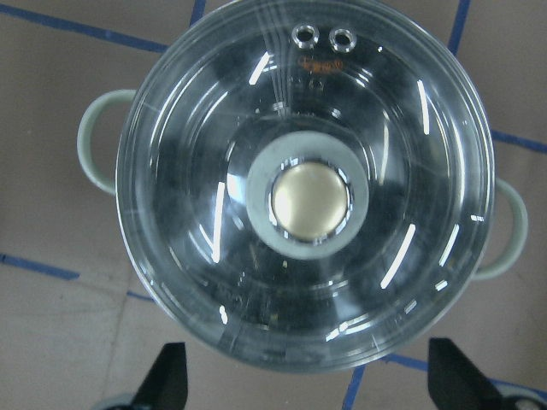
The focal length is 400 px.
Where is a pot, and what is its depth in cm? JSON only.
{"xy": [302, 190], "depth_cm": 19.7}
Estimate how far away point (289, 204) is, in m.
0.197
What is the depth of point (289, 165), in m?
0.199
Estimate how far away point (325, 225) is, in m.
0.198
